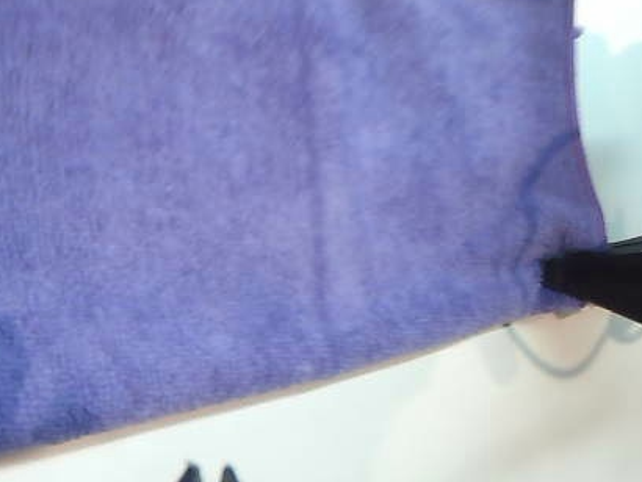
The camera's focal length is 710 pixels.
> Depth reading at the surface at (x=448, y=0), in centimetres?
27.9 cm
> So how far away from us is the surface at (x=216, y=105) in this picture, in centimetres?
21.0 cm
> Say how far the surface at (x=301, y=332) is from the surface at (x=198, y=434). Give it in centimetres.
4.5 cm
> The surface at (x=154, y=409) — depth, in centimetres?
19.5 cm
